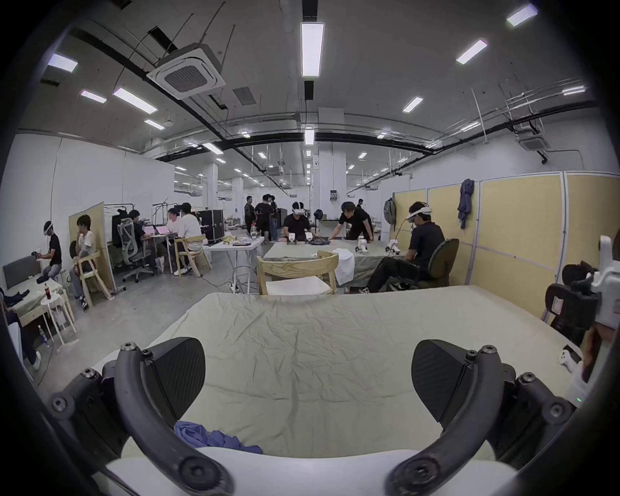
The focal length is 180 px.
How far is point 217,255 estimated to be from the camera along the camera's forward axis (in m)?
4.302

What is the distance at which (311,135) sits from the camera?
479.0 centimetres

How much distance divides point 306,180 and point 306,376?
838.7 cm

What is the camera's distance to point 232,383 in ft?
1.417

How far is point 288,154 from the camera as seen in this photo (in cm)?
757.8

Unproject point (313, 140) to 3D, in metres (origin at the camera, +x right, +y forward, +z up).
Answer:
(0.105, 5.132, 3.400)

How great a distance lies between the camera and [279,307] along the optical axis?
93.9cm

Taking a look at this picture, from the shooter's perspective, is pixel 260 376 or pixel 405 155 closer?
pixel 260 376

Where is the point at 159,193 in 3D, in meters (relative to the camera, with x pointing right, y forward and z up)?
(-4.769, 4.372, 1.743)

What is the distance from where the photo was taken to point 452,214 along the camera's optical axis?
67.22 inches

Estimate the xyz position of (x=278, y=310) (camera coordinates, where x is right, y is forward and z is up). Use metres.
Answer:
(-0.163, 0.910, -0.319)

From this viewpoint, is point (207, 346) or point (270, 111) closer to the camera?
point (207, 346)

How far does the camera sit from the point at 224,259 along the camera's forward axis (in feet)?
12.905

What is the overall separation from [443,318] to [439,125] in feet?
30.022

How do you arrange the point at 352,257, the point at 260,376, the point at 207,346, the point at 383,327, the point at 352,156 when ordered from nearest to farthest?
1. the point at 260,376
2. the point at 207,346
3. the point at 383,327
4. the point at 352,257
5. the point at 352,156

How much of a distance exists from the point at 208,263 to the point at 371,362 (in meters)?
3.470

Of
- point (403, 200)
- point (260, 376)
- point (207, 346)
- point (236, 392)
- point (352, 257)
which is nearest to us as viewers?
point (236, 392)

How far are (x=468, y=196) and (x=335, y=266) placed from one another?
5.332 feet

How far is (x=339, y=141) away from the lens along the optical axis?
558.4cm

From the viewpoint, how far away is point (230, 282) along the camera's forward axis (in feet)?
8.130

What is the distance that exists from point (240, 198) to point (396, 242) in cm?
755.9

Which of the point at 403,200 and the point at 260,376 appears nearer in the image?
the point at 260,376

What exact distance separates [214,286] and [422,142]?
8.634 meters
